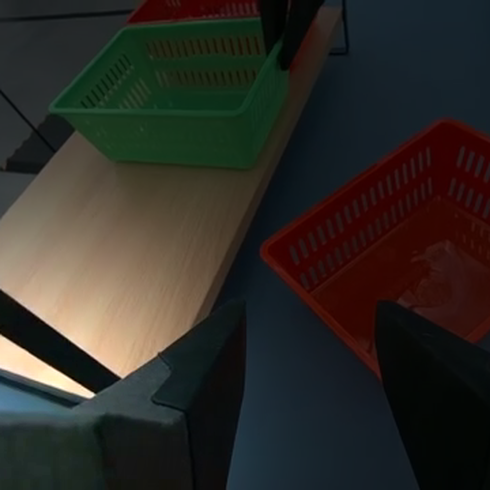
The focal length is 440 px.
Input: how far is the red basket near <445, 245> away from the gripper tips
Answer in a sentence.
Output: Distance is 0.209 m.
